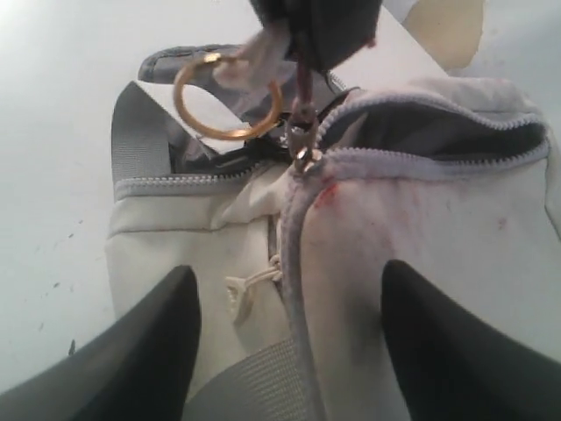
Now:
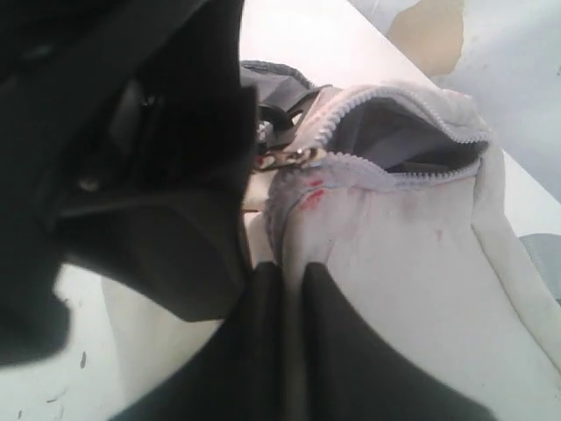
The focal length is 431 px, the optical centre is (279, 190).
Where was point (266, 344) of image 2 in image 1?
on the gripper
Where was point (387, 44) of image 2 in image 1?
[403, 33]
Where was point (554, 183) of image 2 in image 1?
out of view
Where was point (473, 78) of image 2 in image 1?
[490, 72]
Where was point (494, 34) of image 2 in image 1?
[515, 28]
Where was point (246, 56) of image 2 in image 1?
hidden
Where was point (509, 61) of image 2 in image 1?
[529, 57]
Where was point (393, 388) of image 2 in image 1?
on the gripper
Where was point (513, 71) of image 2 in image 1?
[532, 67]
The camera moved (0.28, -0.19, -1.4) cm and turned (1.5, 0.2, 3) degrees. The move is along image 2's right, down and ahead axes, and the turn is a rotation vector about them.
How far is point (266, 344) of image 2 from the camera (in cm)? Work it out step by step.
Same point in image 1: it moves with the camera, so can't triangulate
Depth by eye ≈ 8.0 cm
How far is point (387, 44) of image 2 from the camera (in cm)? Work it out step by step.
Same point in image 1: (403, 33)
Lens distortion: small
Without the rotation = (403, 33) rotated by (-1.5, -0.2, -3) degrees = (392, 40)
Parallax in x = 392 - 387 = 5 px, too small to triangulate
Depth by eye ≈ 61.9 cm
